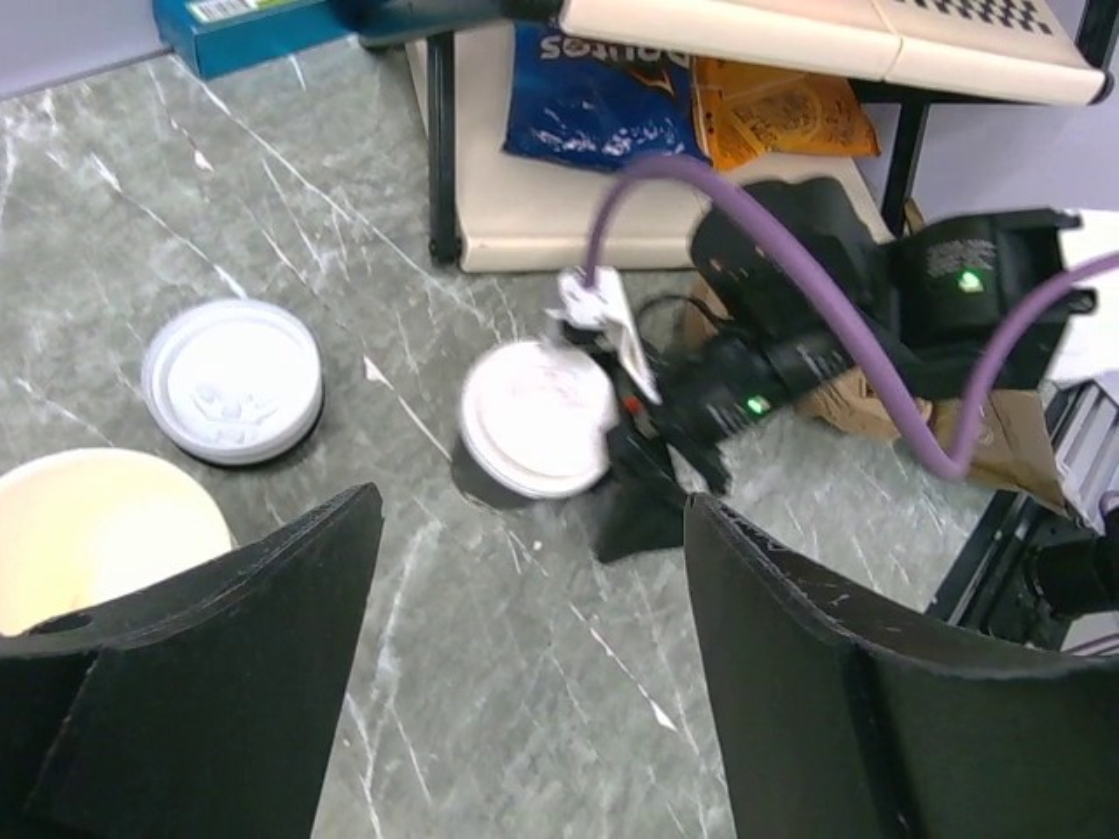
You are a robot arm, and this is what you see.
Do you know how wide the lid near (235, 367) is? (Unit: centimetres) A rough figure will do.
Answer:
9 centimetres
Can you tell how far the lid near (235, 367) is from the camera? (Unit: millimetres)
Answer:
385 millimetres
